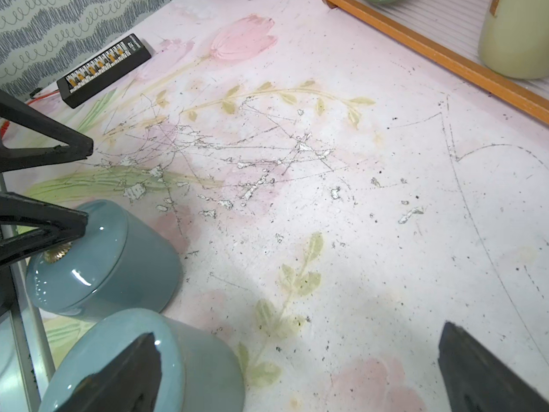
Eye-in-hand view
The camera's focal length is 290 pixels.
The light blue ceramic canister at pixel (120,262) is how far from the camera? The light blue ceramic canister at pixel (120,262) sits about 7.8 in away.
